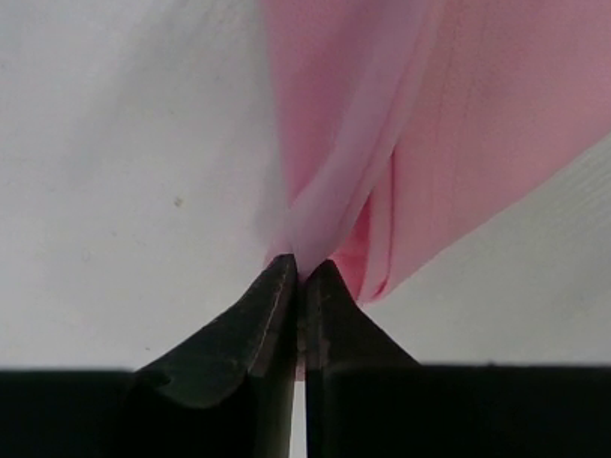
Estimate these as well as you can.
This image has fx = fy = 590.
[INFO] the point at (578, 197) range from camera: 6.8 inches
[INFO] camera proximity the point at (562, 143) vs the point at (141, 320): the point at (562, 143)
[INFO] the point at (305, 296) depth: 4.6 inches
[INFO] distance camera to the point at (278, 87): 6.1 inches
